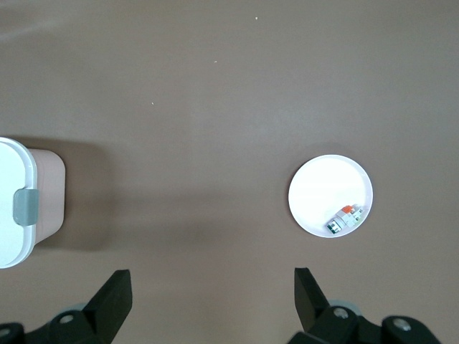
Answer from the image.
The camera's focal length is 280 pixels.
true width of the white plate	18.5 cm.
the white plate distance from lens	61.7 cm.
